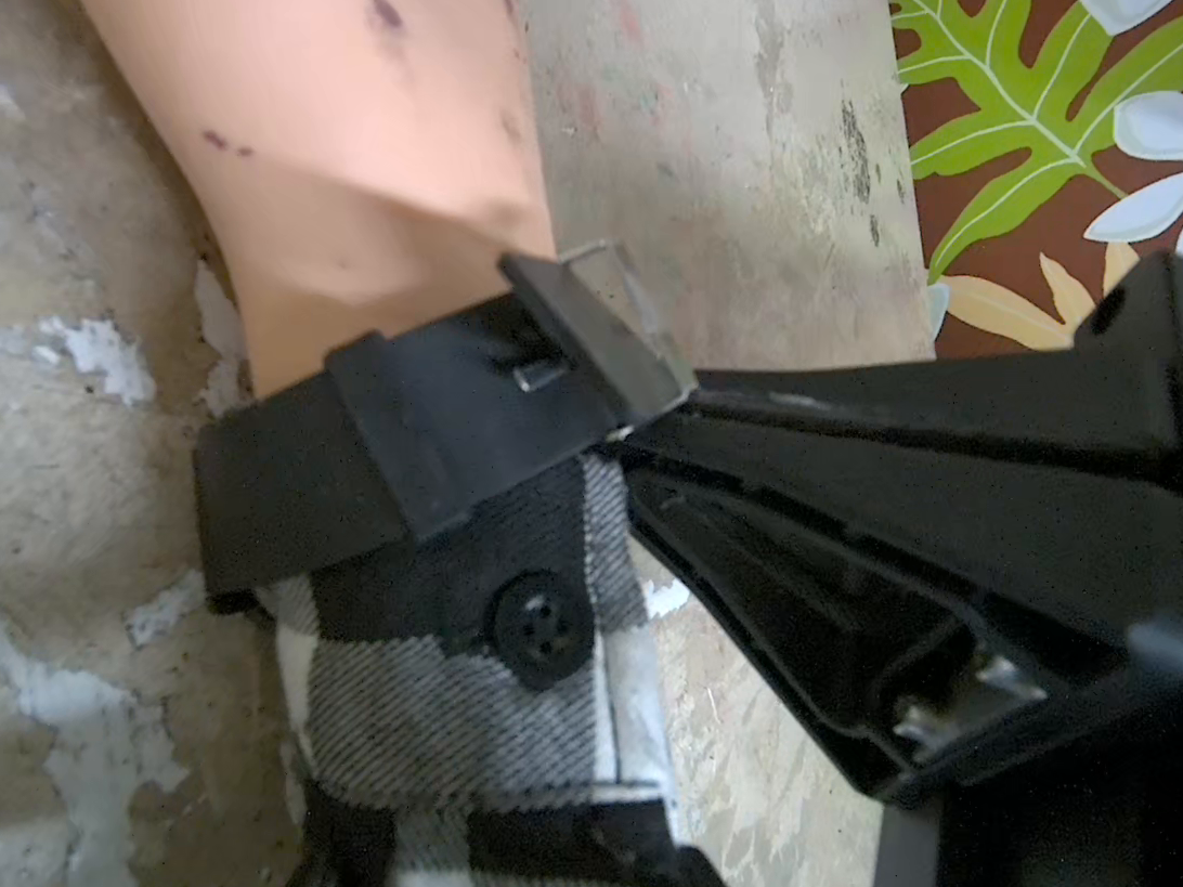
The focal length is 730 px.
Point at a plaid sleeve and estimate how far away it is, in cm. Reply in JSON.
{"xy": [486, 790], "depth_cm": 8.3}
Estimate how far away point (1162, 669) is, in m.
0.076
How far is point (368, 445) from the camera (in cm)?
8.1
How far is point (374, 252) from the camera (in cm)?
9.7
